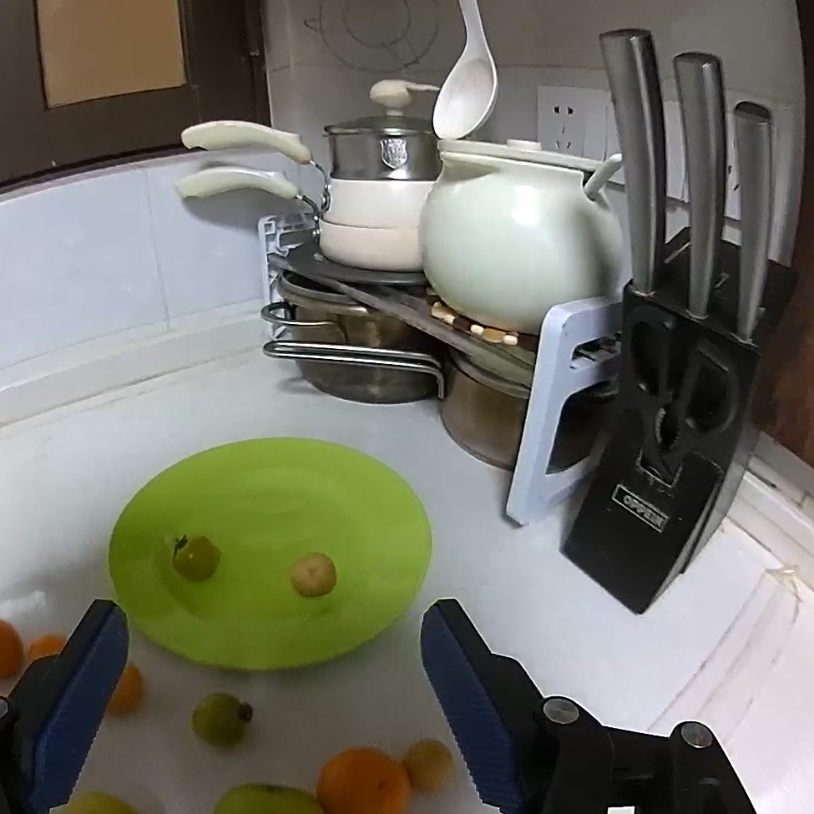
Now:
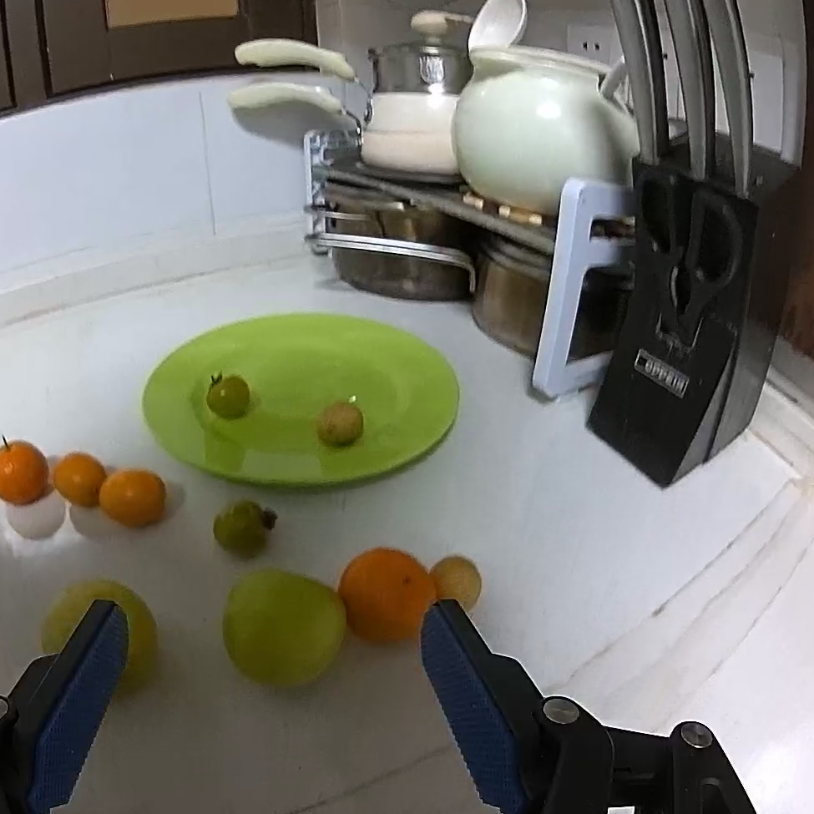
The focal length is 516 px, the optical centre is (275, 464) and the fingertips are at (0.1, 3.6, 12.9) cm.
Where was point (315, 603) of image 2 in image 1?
[296, 812]
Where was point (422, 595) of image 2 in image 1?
[395, 796]
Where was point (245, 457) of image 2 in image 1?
[217, 633]
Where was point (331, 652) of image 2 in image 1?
out of view
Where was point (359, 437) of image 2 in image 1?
[332, 591]
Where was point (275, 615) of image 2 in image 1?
out of view
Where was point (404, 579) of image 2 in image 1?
[379, 783]
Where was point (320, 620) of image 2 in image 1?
out of view
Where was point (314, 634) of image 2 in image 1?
out of view
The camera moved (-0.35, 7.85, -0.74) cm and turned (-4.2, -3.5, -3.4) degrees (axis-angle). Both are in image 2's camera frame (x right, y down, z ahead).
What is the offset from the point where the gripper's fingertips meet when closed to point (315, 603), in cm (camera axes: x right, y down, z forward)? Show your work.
In image 1: (296, 812)
Lens distortion: too large to triangulate
Depth by eye ≈ 18.4 cm
Right of the camera ≈ 1.5 cm
Down from the camera ≈ 5.1 cm
From the fingertips = (right, down, depth) − fingertips = (1.5, 5.1, 18.4) − (0.1, 3.6, 12.9) = (1.4, 1.5, 5.5) cm
Between the fingers? no
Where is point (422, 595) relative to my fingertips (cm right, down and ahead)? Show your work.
In image 1: (395, 796)
Lens distortion: too large to triangulate
Depth by eye ≈ 19.8 cm
Right of the camera ≈ 5.9 cm
Down from the camera ≈ 5.3 cm
From the fingertips = (right, down, depth) − fingertips = (5.9, 5.3, 19.8) − (0.1, 3.6, 12.9) = (5.8, 1.7, 6.9) cm
Between the fingers? no
